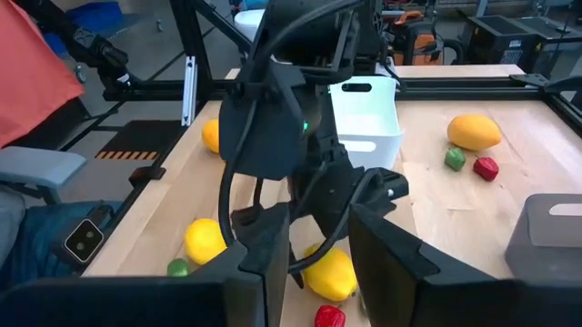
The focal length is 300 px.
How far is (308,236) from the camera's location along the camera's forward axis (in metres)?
0.389

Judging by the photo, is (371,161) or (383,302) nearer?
(383,302)

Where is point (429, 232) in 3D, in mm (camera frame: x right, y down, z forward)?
(179, 86, 380)

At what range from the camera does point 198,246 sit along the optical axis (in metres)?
0.340

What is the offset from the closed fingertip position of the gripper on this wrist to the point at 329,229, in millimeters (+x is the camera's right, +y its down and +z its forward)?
(22, 37, 149)

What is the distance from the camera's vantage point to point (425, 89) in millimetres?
639

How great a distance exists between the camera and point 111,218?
1.411 feet

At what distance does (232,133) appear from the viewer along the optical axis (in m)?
0.203

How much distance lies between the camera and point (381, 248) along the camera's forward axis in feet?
0.246

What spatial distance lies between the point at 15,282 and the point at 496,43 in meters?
2.470

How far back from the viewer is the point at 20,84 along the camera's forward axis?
1853mm

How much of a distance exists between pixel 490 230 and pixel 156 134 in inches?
87.86

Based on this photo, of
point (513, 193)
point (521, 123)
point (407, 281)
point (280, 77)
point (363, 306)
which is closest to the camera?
point (407, 281)

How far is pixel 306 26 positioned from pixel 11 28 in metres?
2.478

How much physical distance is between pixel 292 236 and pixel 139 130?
225.5 centimetres

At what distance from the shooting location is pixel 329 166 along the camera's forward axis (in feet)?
0.831

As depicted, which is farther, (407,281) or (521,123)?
(521,123)

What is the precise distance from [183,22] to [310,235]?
0.501m

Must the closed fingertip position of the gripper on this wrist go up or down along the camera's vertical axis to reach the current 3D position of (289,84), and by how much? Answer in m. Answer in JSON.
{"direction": "up", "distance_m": 0.073}

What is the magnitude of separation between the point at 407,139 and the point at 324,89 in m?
0.351

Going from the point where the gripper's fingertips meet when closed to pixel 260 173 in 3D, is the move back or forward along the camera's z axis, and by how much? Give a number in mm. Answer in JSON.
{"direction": "forward", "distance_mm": 93}

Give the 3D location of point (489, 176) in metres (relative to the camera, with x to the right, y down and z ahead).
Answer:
(0.294, 0.016, 0.434)

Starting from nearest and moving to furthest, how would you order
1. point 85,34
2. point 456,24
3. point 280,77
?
point 280,77 → point 85,34 → point 456,24

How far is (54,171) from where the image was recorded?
1.997 ft

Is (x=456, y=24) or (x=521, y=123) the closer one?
(x=521, y=123)

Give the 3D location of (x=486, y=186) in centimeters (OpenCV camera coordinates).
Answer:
(28.7, 3.1, 43.2)

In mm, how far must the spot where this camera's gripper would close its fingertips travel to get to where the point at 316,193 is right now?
146
